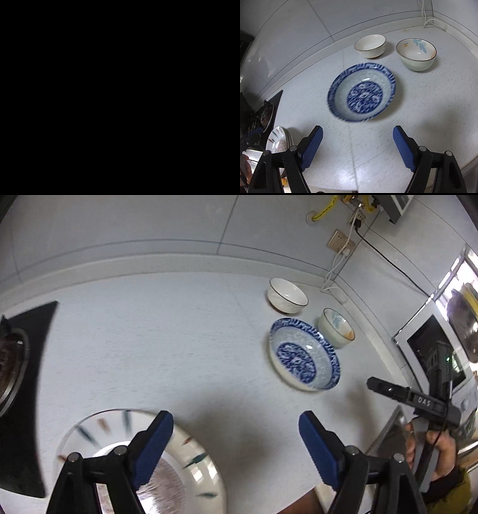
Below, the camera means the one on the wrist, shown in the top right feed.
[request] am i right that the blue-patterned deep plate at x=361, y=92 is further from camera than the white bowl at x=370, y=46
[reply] No.
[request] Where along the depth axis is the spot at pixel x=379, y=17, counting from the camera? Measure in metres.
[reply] 0.386 metres.
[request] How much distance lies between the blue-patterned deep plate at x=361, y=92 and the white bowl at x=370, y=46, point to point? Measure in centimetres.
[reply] 22.0 centimetres.
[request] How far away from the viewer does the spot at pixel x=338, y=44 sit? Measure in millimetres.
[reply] 472 millimetres.
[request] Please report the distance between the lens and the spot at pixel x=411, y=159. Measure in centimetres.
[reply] 6.2 centimetres.
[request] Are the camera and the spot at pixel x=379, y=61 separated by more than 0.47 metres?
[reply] No.
